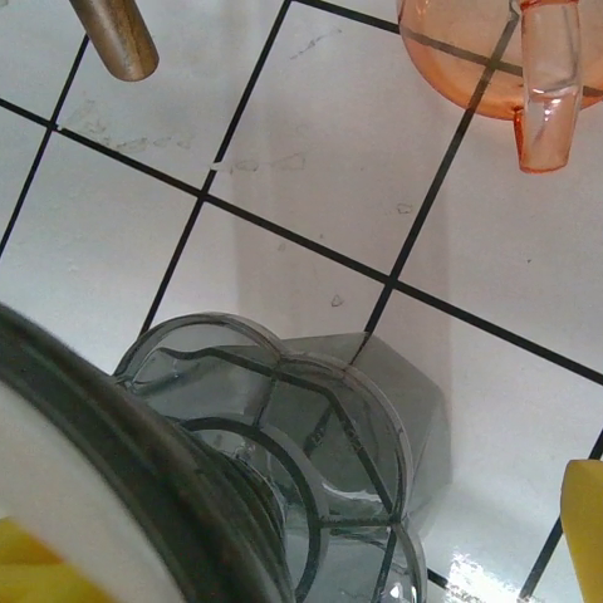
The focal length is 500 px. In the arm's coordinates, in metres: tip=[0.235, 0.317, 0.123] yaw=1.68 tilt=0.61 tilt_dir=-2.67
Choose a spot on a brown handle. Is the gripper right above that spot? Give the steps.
Brown handle: at (114, 25)
Where the gripper would land: (446, 418)
Offset right in the picture ≈ -0.111 m
Offset up in the picture ≈ 0.150 m
Picture right, in the arm's axes = (cos(yaw), sin(yaw)) = (cos(1.68), sin(1.68)) = (-0.109, 0.994)
Picture up, in the arm's axes = (-sin(yaw), cos(yaw)) = (-0.994, -0.109)
Move = offset right * picture right + offset up * picture up = -0.111 * (-0.109, 0.994) + 0.150 * (-0.994, -0.109) = (-0.137, -0.127) m
Goal = tip + move = (0.235, 0.317) + (-0.137, -0.127) = (0.098, 0.190) m
Length of the move = sqrt((-0.137)^2 + (-0.127)^2) = 0.187 m
Lined up (within 0.02 m)? 0.187 >= 0.02, so no
